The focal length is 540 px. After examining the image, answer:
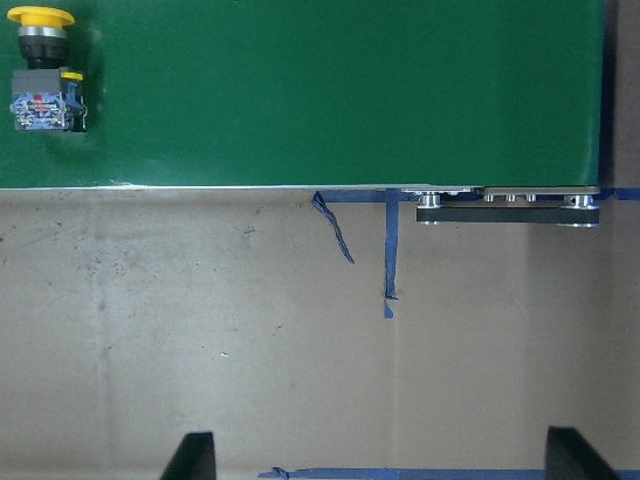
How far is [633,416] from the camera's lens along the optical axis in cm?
44.9

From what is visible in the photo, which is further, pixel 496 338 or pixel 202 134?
pixel 496 338

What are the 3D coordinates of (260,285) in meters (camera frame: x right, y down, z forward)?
(-0.050, 0.038, 0.458)

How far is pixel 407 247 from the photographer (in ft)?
1.47

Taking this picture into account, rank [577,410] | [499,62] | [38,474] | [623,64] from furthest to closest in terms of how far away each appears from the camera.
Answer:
[38,474]
[577,410]
[623,64]
[499,62]

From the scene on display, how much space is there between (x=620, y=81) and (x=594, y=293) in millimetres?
171

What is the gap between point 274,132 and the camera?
37.6cm

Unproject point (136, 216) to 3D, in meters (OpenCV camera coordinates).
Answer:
(-0.153, -0.020, 0.459)

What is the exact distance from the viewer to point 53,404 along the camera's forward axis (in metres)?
0.48

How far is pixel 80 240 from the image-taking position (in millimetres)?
464

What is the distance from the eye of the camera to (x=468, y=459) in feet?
1.51

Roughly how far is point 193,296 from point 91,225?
0.10 metres

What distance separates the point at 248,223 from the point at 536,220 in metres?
0.22

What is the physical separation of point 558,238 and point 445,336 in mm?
123

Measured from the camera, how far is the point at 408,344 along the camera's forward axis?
1.494 ft

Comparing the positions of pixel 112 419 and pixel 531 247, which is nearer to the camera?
pixel 531 247

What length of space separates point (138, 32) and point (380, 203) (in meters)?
0.22

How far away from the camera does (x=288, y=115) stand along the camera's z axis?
0.38m

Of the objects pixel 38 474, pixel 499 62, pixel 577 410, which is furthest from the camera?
pixel 38 474

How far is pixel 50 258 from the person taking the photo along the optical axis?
0.47m

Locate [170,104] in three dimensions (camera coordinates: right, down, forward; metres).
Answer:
(-0.103, -0.093, 0.379)

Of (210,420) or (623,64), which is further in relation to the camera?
(210,420)

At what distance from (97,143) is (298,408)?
0.27 meters
